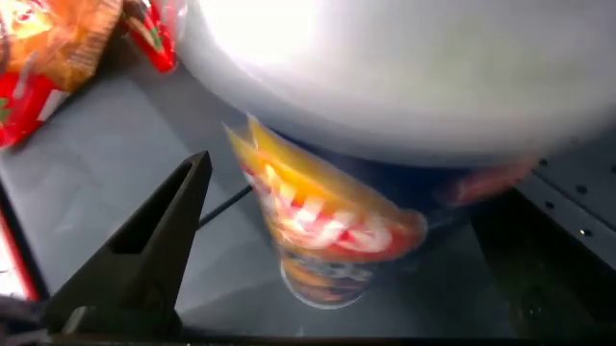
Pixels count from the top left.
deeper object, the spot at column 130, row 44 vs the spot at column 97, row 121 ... spot at column 130, row 44
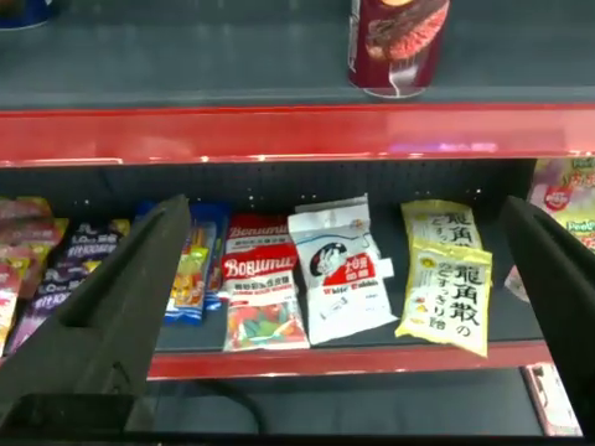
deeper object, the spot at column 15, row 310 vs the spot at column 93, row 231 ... spot at column 93, row 231
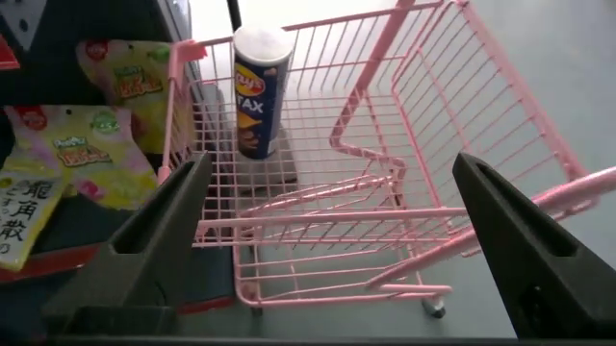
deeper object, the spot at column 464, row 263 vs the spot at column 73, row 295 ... spot at column 464, row 263
